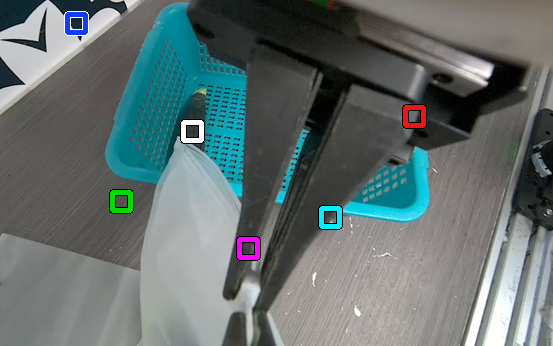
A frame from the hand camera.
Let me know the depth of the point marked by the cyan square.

3.6 in.

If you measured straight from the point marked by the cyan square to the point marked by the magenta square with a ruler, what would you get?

1.1 in.

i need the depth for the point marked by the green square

14.3 in.

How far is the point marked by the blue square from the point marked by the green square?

13.4 in.

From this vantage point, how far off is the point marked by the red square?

3.2 in.

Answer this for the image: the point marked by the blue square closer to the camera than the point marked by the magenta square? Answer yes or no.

No.

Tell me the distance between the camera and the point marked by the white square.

14.8 in.

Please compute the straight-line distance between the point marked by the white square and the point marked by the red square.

13.2 in.

